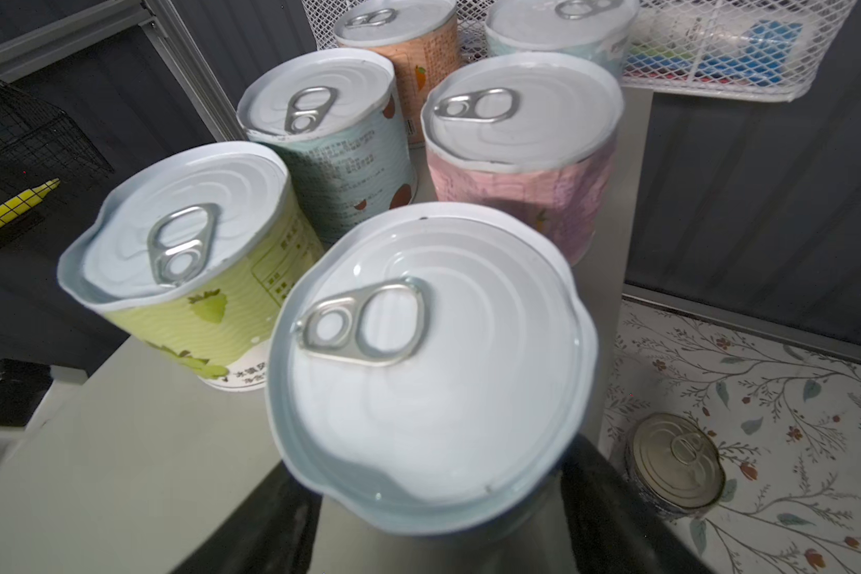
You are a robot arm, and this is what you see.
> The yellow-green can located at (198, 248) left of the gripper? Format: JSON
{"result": true}
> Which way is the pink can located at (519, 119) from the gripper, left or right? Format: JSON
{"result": "right"}
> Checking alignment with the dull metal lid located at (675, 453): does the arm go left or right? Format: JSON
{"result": "right"}
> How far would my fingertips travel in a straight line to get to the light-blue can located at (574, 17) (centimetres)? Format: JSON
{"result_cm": 19}
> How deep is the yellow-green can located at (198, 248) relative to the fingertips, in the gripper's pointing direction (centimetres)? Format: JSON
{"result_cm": 4}
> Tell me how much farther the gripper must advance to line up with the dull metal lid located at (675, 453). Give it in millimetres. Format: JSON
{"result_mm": 142}
